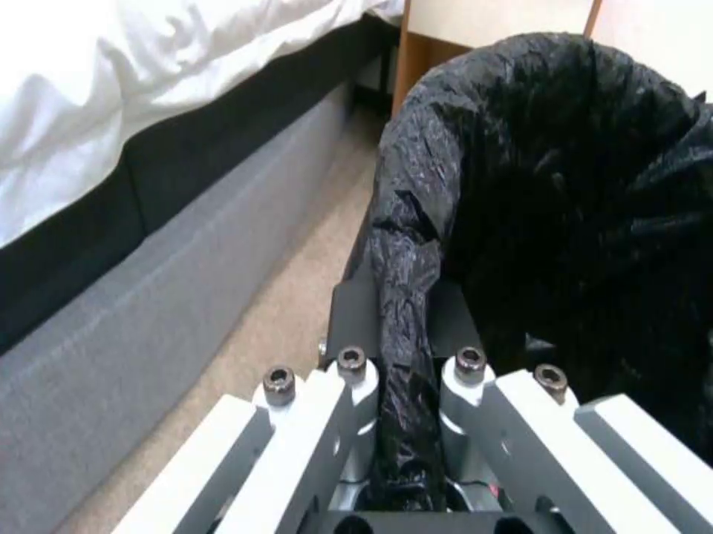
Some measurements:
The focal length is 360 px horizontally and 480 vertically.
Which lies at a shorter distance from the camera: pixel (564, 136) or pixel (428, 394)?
pixel (428, 394)
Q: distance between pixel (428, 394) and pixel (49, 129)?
312 mm
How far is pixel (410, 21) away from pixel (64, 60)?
766 mm
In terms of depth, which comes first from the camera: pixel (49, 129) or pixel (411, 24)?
pixel (49, 129)
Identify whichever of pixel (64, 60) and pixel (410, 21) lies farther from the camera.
pixel (410, 21)
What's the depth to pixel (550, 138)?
164 mm
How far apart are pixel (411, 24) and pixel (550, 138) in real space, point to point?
804 mm
